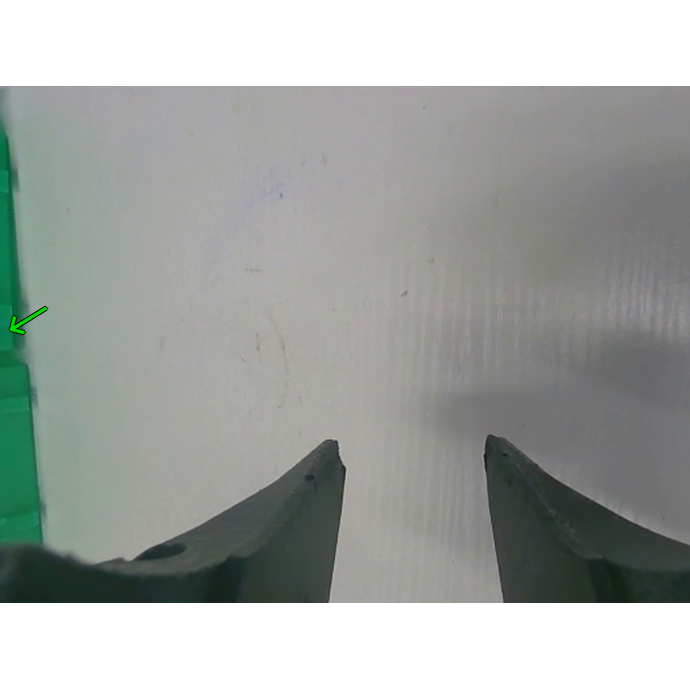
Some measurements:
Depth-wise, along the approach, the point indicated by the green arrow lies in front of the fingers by 17.7 centimeters.
